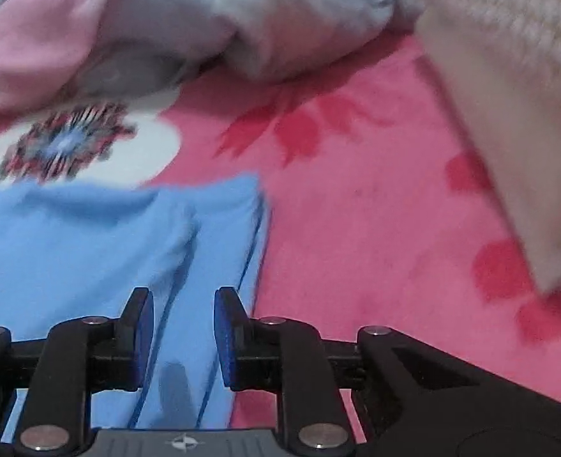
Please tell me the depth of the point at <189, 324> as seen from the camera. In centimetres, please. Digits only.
20
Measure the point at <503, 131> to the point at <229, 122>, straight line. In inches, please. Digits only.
8
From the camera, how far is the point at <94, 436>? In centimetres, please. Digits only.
6
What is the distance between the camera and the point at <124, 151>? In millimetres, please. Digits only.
351
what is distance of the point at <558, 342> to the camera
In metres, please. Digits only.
0.18
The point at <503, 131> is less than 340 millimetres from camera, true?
Yes
